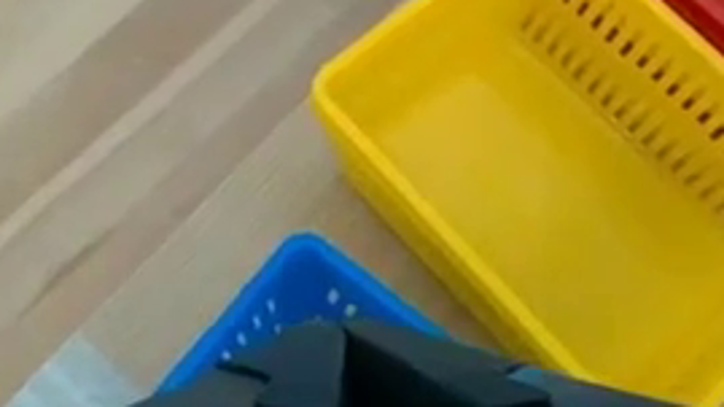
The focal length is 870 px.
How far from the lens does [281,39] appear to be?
0.52 m

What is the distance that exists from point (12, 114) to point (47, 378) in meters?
0.24

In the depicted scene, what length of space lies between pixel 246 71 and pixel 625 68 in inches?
9.54

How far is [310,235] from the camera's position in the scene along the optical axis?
0.882 ft

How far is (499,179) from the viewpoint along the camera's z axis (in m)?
0.35

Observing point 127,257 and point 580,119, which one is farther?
point 127,257

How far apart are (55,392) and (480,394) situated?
259 millimetres

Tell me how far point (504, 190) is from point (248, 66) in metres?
0.22

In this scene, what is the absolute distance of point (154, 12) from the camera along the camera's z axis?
51.8cm

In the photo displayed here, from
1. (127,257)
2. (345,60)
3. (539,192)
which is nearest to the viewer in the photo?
(345,60)

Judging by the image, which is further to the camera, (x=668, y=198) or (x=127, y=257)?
(x=127, y=257)

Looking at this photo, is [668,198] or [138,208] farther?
[138,208]

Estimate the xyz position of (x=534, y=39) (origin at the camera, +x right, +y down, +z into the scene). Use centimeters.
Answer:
(6.7, -6.6, 36.2)

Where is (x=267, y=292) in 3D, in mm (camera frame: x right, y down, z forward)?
(-29, 27, 262)

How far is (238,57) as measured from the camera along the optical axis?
515 millimetres

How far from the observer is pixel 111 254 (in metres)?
0.46

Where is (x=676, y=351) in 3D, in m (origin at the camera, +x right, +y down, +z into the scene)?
(0.112, 0.054, 0.332)

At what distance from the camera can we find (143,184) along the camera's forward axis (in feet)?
1.57

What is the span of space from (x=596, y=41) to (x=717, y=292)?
4.07 inches

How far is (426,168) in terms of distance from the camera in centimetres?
34.5

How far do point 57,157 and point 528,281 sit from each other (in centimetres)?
28.0

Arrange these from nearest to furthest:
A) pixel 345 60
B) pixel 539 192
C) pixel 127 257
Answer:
1. pixel 345 60
2. pixel 539 192
3. pixel 127 257

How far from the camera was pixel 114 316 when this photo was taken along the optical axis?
30.7 centimetres
